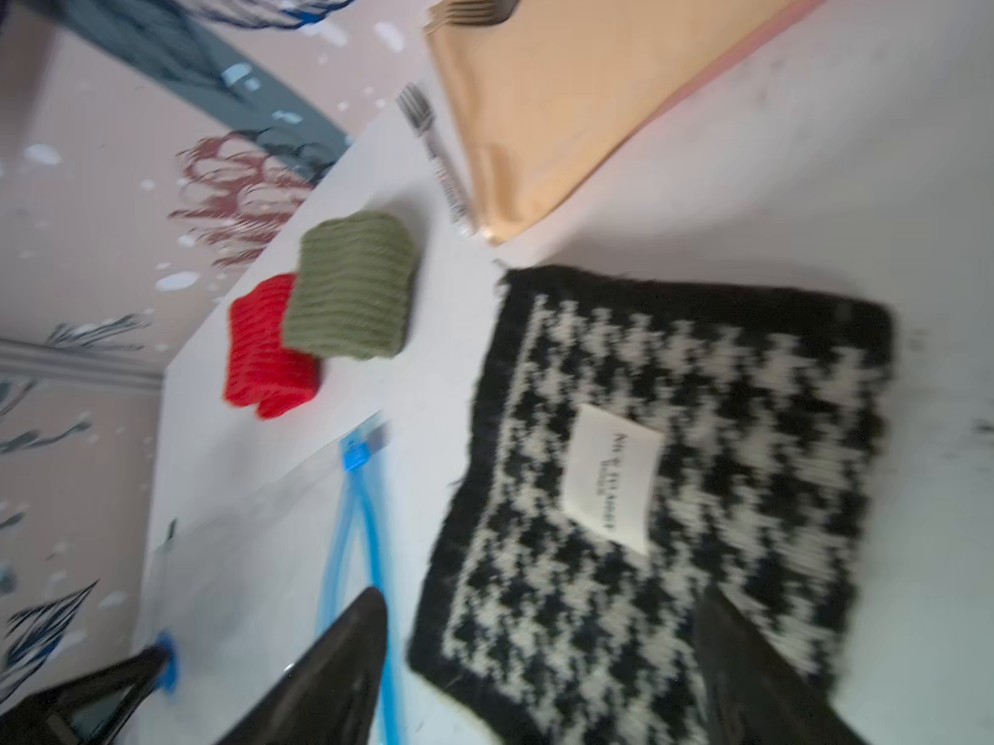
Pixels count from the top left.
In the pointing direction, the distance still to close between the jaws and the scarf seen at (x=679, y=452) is 7 cm.
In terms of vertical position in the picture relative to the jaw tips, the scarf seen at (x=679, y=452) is further up.
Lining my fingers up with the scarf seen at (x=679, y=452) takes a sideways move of 5 cm right.
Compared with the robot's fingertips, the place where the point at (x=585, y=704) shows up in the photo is lower.
